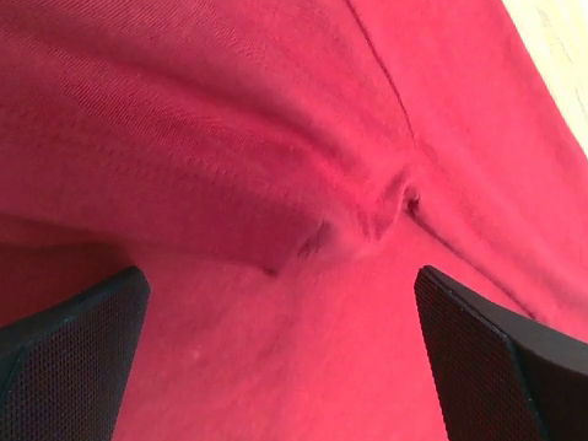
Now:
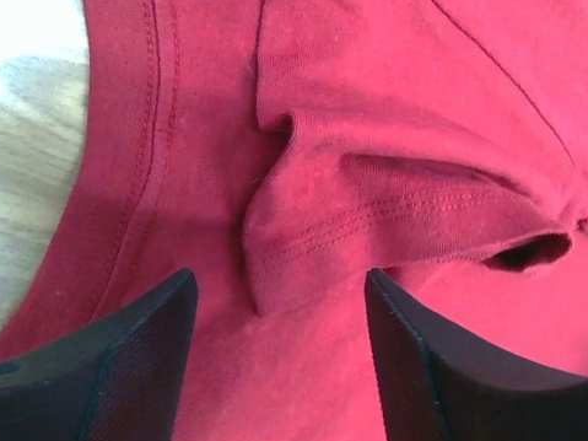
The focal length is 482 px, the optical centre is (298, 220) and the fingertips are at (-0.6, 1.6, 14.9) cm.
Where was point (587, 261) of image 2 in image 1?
[416, 257]
